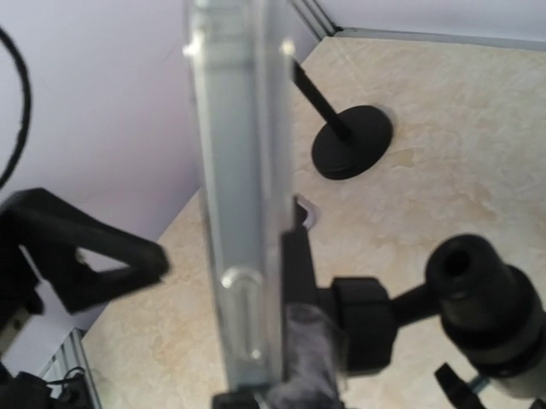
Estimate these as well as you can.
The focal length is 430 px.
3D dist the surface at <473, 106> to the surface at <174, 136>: 48.2 centimeters
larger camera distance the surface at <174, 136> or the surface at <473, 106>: the surface at <174, 136>
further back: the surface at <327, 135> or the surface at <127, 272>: the surface at <327, 135>
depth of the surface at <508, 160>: 39.5 centimeters
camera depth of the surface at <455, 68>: 51.1 centimeters
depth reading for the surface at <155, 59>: 67.8 centimeters
